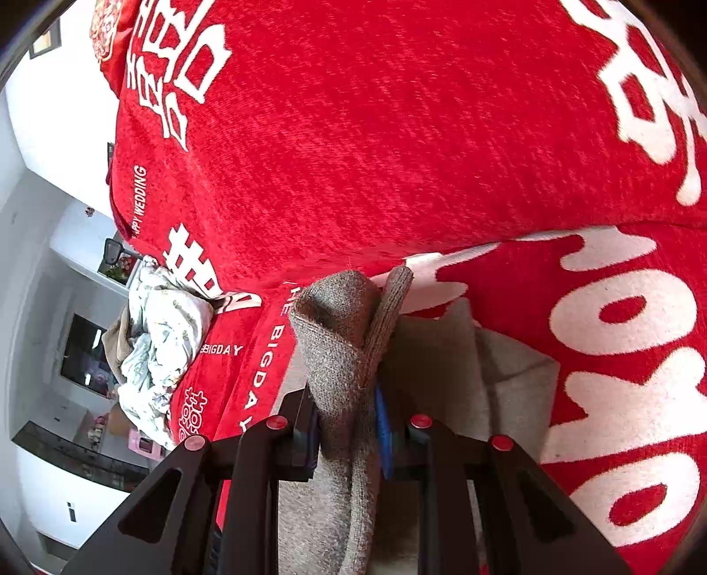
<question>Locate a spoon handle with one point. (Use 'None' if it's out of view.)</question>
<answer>None</answer>
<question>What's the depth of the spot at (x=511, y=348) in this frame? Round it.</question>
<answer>6 in</answer>
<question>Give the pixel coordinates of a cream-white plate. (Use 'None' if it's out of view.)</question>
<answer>None</answer>
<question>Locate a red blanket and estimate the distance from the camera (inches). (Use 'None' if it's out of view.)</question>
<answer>(x=398, y=133), 6 in</answer>
